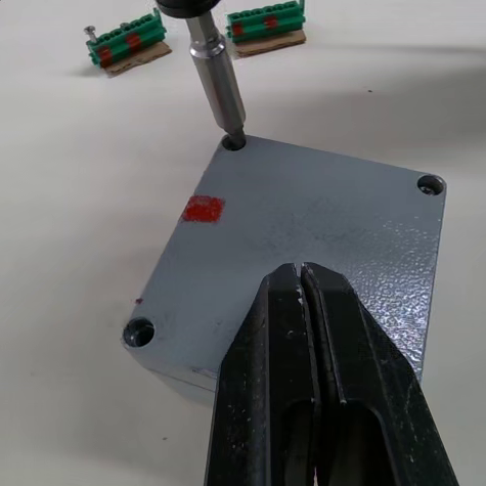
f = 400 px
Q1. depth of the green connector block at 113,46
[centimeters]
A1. It's roughly 23.8 cm from the lens.

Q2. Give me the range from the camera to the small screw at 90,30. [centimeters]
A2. About 22.7 cm.

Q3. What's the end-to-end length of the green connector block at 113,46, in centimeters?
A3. It measures roughly 4.8 cm.

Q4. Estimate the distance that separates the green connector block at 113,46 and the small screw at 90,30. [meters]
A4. Looks like 0.015 m.

